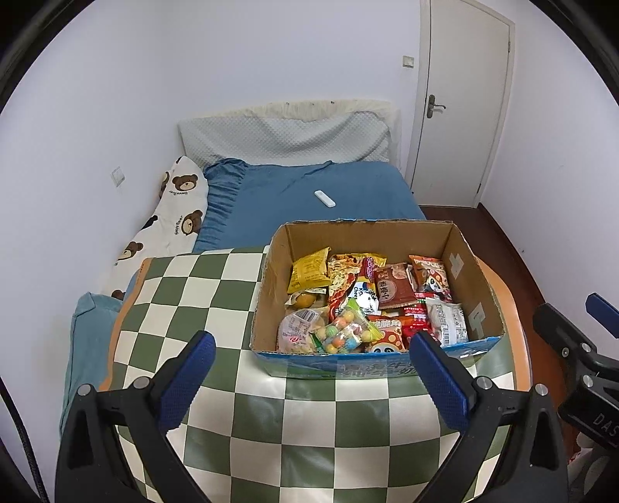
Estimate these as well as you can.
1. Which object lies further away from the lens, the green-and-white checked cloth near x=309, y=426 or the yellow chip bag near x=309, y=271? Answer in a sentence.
Comparing the yellow chip bag near x=309, y=271 and the green-and-white checked cloth near x=309, y=426, the more distant object is the yellow chip bag.
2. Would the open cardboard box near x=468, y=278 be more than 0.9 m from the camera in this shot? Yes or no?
No
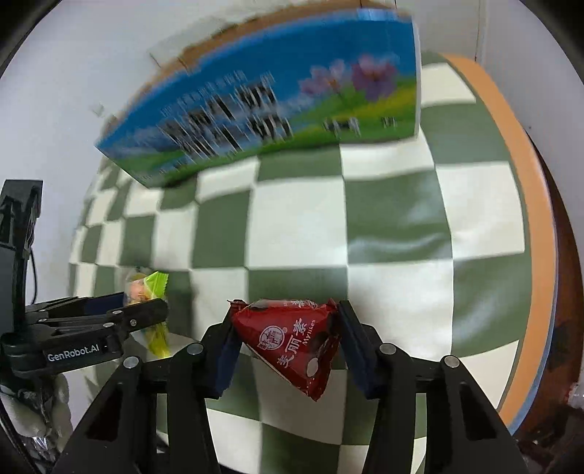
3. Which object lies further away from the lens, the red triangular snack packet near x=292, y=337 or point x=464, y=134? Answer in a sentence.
Comparing point x=464, y=134 and the red triangular snack packet near x=292, y=337, the more distant object is point x=464, y=134.
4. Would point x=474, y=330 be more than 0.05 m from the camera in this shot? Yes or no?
Yes
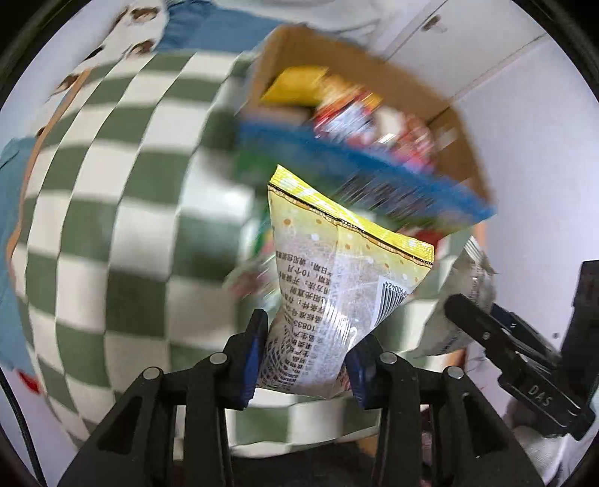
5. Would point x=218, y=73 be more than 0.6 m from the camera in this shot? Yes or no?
No
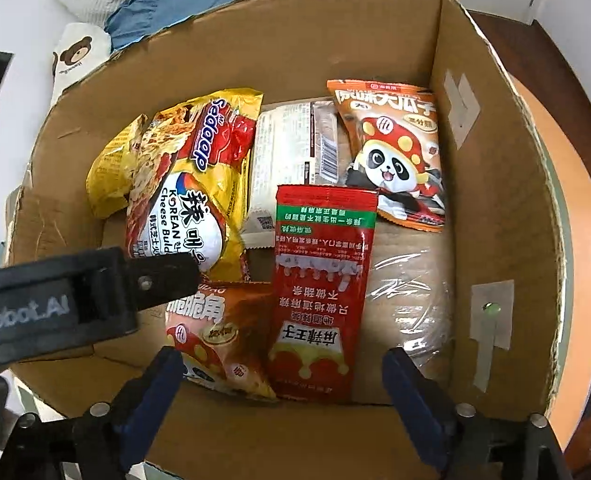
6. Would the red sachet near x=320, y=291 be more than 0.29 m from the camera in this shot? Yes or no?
No
